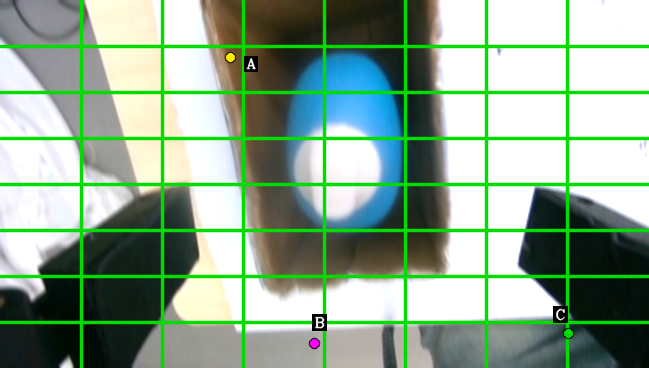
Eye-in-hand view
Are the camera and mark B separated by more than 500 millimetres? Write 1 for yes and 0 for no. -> 1
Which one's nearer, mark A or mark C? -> Mark A
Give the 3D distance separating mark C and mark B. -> ~877 millimetres
